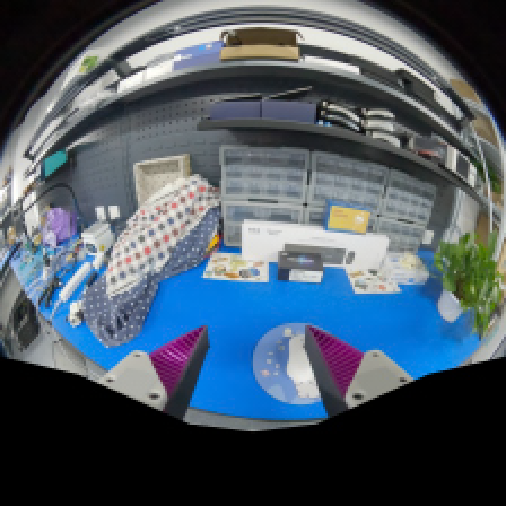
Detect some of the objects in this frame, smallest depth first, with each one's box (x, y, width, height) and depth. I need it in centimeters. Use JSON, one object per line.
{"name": "round mouse pad", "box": [253, 323, 68, 81], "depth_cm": 37.3}
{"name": "polka dot cloth", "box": [84, 208, 135, 140], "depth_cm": 40.4}
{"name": "dark blue storage box", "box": [262, 99, 54, 25], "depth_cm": 42.4}
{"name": "dark blue storage box", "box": [210, 99, 52, 21], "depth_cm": 43.9}
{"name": "yellow and blue box", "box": [323, 199, 47, 36], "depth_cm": 57.0}
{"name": "polka dot cloth", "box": [106, 174, 113, 122], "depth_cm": 58.0}
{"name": "small black box", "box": [278, 251, 45, 31], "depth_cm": 60.2}
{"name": "long white box", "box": [242, 219, 147, 50], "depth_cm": 65.5}
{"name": "white woven basket", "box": [133, 154, 59, 52], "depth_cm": 78.5}

